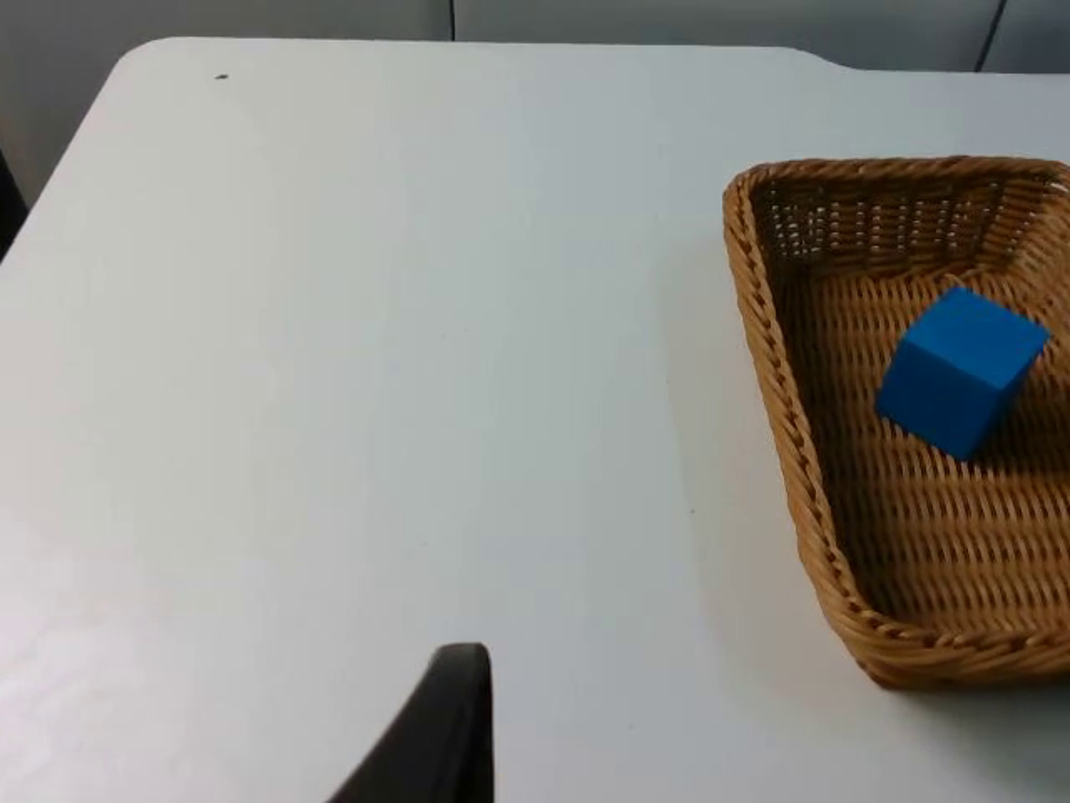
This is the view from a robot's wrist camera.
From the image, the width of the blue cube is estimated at 0.055 meters.
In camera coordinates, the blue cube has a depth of 0.461 meters.
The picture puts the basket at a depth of 0.457 meters.
